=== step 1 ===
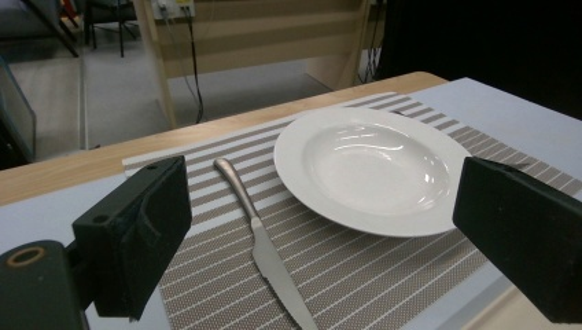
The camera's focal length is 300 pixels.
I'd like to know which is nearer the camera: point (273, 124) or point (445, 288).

Point (445, 288)

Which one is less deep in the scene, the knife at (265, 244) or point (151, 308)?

Point (151, 308)

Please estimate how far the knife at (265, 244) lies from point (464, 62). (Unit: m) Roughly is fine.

1.29 m

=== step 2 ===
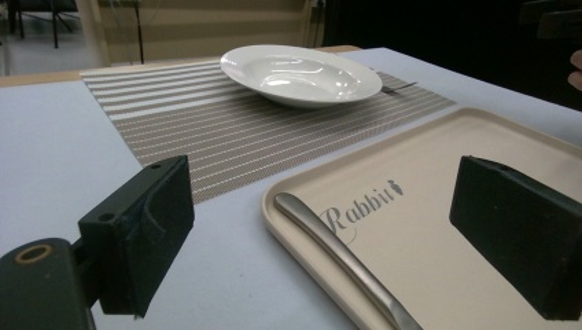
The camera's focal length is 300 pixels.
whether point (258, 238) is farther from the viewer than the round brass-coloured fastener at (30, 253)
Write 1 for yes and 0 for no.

1

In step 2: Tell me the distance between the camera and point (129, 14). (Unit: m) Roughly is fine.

1.31 m

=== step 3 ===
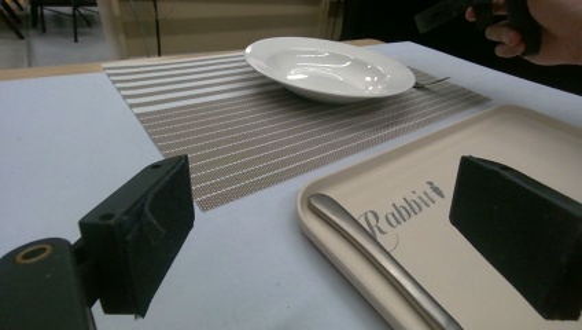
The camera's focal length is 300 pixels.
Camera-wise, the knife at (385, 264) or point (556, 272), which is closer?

Point (556, 272)

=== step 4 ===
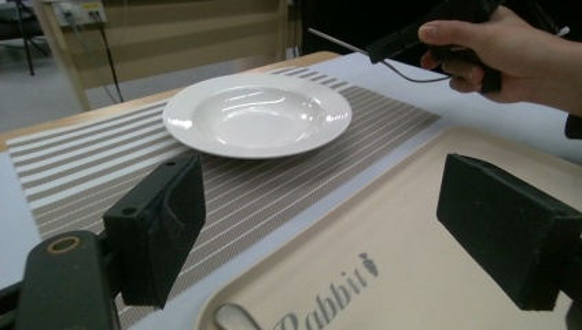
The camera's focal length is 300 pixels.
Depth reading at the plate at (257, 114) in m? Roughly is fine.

0.39 m

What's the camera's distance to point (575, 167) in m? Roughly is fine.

0.30 m

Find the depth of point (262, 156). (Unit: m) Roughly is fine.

0.26 m

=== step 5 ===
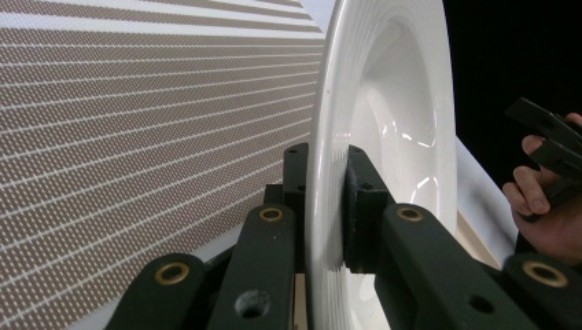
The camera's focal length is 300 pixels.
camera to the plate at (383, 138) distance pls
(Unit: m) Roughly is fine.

0.18 m

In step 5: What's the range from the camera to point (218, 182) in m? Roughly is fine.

0.19 m

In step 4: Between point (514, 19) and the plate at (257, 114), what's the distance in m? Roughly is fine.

0.30 m

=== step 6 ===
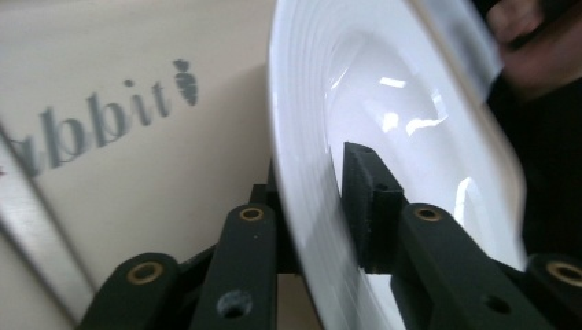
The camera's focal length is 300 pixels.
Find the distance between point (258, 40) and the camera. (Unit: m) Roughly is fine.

0.15 m

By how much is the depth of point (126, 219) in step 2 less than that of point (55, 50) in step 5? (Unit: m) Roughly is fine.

0.10 m

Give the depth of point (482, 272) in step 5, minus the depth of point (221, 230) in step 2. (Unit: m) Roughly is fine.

-0.15 m

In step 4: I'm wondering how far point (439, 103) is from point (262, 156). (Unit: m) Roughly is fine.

0.33 m

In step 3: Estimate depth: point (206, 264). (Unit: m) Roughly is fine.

0.16 m

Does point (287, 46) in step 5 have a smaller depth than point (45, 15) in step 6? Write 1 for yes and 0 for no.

0

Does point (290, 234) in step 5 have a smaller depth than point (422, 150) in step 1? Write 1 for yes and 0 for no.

1

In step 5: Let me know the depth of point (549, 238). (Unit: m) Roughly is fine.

0.35 m

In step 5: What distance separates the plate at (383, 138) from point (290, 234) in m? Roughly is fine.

0.13 m

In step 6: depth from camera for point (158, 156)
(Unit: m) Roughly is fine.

0.10 m

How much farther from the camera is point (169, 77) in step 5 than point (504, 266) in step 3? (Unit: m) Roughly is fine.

0.12 m

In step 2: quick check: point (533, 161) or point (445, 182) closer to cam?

Point (445, 182)

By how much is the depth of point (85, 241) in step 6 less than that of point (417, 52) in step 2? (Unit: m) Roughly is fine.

1.19 m

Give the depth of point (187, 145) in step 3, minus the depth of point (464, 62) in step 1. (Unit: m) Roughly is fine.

-0.95 m

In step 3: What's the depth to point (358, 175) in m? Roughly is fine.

0.24 m

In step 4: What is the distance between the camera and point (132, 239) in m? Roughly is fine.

0.06 m

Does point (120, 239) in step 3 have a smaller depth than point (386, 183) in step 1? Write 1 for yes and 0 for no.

1

